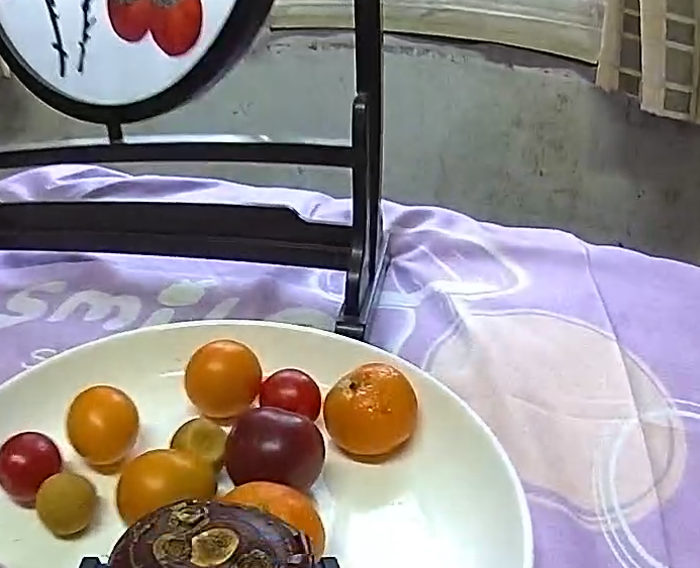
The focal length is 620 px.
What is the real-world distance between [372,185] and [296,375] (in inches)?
5.57

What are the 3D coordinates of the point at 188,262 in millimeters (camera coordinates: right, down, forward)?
(-119, -17, 454)

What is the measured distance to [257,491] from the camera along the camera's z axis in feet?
0.695

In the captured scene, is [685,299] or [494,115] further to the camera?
[494,115]

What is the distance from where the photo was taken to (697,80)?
69.0 cm

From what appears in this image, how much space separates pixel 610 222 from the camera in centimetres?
99.7

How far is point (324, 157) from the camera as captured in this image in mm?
379

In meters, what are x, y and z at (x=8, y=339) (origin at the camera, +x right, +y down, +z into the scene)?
(-0.215, 0.029, 0.352)

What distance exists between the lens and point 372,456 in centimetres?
28.1

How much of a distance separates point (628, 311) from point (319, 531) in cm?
29.4

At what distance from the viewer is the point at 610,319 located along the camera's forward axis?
1.298ft

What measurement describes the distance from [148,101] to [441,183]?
0.724 meters

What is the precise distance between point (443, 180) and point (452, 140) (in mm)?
70

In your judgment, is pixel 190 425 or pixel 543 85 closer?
pixel 190 425

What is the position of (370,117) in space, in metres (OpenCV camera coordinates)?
(0.015, -0.098, 0.357)

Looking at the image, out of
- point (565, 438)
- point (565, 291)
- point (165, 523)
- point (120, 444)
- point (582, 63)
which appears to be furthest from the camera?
point (582, 63)

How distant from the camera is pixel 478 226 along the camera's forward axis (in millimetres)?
516

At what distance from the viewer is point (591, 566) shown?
233mm

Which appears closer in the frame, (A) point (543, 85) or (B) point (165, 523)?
(B) point (165, 523)

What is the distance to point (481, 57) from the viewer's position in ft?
3.041

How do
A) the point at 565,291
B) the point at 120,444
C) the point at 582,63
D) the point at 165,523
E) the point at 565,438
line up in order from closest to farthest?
1. the point at 165,523
2. the point at 120,444
3. the point at 565,438
4. the point at 565,291
5. the point at 582,63

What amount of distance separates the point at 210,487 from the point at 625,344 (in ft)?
0.908

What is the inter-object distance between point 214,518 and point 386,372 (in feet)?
0.576
